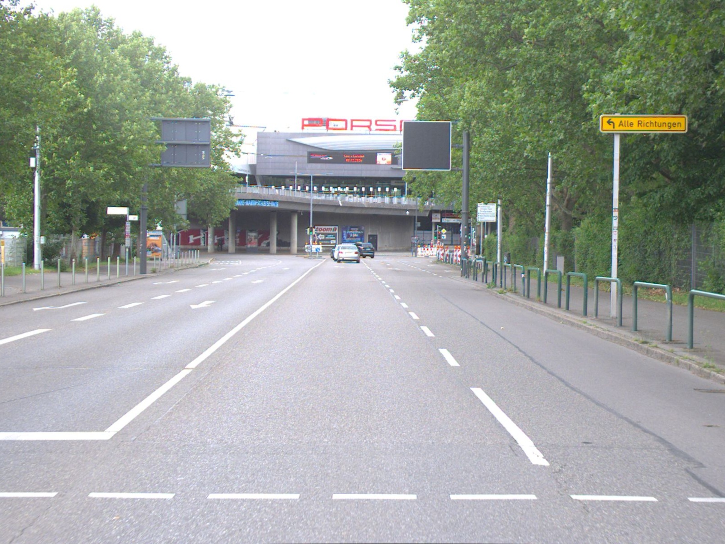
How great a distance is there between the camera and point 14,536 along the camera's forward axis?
8084 millimetres

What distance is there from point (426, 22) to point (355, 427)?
1809 inches

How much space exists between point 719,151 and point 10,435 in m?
34.9

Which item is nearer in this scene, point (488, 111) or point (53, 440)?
point (53, 440)

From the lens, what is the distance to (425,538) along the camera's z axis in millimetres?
8123

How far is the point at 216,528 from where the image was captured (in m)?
8.33

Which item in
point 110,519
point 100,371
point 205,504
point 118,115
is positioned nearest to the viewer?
point 110,519

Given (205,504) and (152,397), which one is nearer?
(205,504)

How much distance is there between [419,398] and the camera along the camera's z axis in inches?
610

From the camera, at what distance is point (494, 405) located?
1508 cm

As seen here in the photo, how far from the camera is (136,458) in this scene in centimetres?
1090

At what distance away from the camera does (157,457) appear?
11.1 m

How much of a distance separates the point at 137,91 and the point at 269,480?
200 ft

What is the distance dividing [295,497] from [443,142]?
6743cm

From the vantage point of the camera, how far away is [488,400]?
15.4 metres

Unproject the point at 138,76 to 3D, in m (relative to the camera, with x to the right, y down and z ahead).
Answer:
(-10.56, -9.15, 73.31)

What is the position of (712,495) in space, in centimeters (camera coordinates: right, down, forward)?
(221, 140, 980)

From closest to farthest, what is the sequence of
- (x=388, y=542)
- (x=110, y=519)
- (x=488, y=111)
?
(x=388, y=542), (x=110, y=519), (x=488, y=111)

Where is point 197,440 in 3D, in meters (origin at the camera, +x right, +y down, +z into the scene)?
(-1.26, 1.28, 11.91)

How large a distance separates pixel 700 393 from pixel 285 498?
885 cm

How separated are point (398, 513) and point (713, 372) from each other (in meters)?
11.4

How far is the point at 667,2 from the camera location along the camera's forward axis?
89.1ft

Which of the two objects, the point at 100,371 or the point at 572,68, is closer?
the point at 100,371
